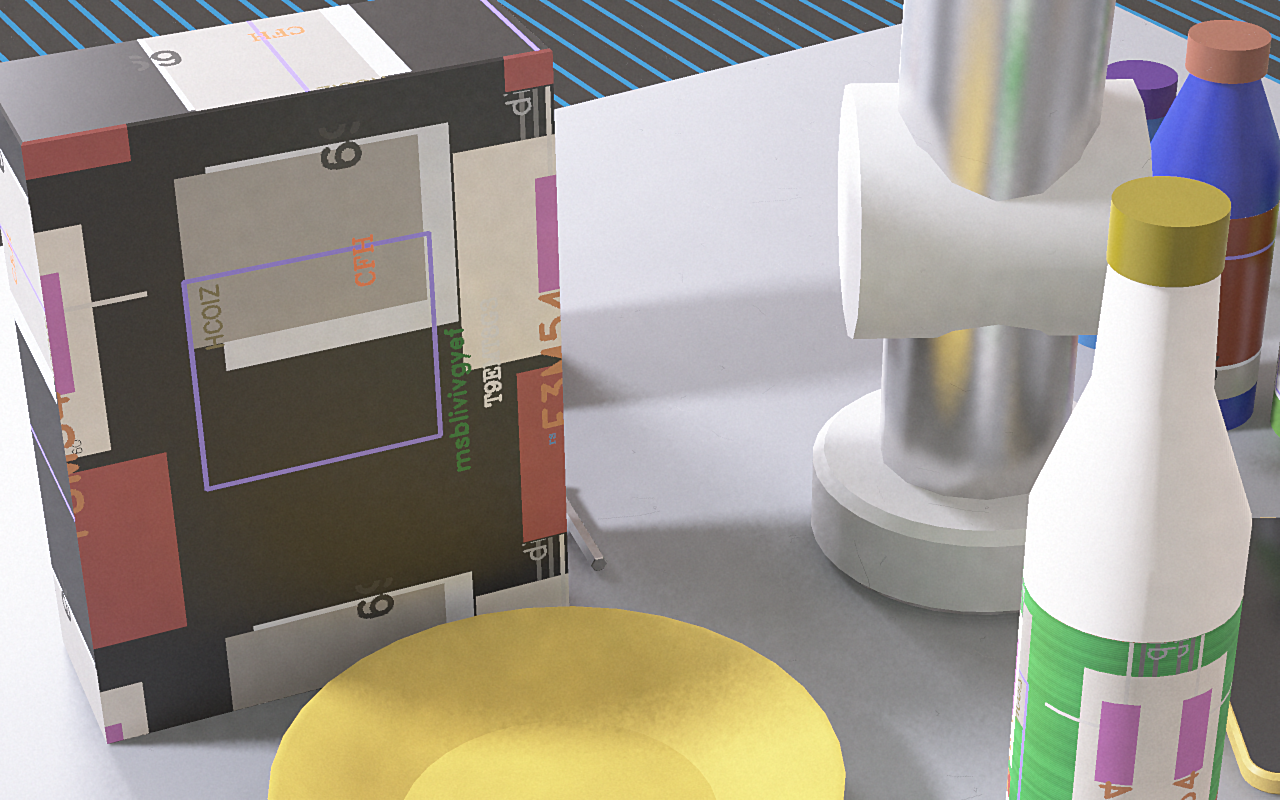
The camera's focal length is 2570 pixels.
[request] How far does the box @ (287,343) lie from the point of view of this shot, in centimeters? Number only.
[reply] 79.8
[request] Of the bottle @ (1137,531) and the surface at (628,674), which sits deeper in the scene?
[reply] surface at (628,674)
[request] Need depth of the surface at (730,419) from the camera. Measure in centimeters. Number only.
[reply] 101.7
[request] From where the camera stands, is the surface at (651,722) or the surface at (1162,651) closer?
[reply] surface at (1162,651)
